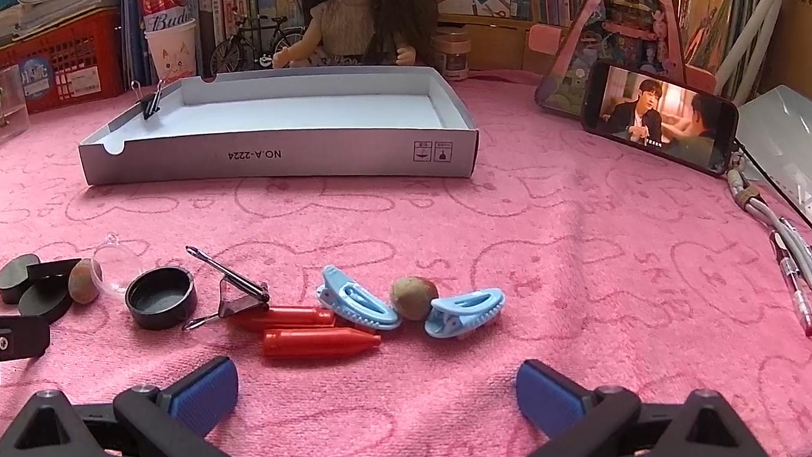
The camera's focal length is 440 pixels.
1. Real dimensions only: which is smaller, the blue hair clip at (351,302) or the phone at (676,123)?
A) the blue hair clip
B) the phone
A) the blue hair clip
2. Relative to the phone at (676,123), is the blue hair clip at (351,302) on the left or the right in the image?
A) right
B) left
B) left
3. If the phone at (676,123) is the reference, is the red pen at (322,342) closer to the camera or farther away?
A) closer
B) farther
A) closer
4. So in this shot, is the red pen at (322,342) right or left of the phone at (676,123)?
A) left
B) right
A) left
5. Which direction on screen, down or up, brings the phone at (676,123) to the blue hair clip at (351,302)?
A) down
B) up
A) down
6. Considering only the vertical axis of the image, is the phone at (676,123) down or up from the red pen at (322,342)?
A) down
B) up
B) up
